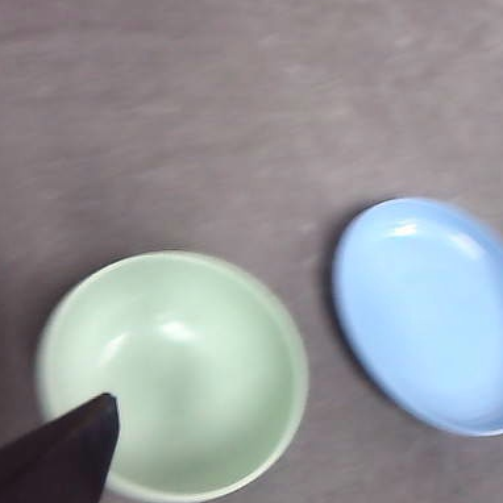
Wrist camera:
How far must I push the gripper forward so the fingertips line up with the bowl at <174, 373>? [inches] Approximately 8.4 inches.
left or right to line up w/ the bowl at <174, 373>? From what I can see, left.
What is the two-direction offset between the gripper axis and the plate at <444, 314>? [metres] The gripper should go 0.082 metres right and 0.139 metres down.
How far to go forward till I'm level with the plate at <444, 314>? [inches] 13.3 inches ahead.
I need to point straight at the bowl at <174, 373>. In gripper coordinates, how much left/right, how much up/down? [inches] To line the gripper up with the bowl at <174, 373> in its own frame, it should move 4.1 inches left and 4.7 inches down.
